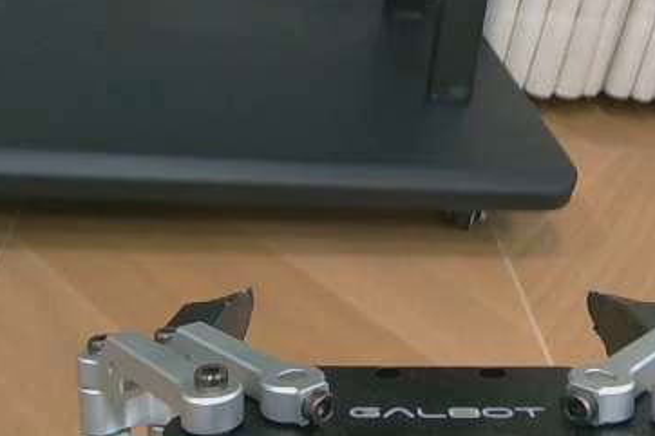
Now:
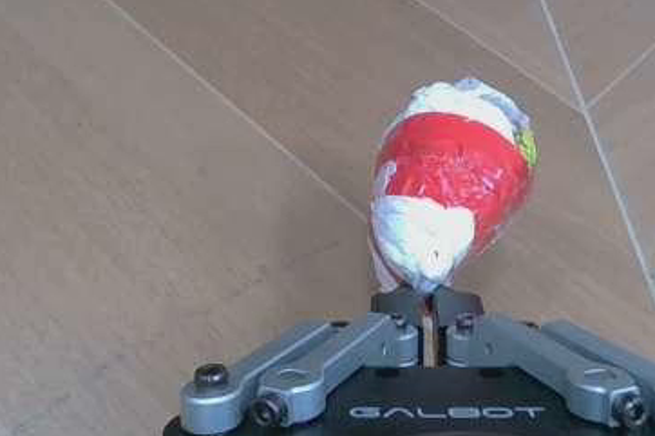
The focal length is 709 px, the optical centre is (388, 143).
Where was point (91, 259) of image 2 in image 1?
out of view
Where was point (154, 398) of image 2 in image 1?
out of view
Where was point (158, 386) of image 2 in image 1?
out of view
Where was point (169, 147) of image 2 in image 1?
out of view
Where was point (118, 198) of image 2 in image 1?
out of view
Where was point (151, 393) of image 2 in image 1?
out of view
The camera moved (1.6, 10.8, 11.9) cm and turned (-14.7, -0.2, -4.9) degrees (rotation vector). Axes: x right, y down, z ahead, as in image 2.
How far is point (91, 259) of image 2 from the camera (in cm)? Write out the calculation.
Same point in image 1: out of view, so can't triangulate
Depth by eye ≈ 24.3 cm
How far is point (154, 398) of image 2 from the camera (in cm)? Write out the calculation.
Same point in image 1: out of view, so can't triangulate
Depth by eye ≈ 21.7 cm
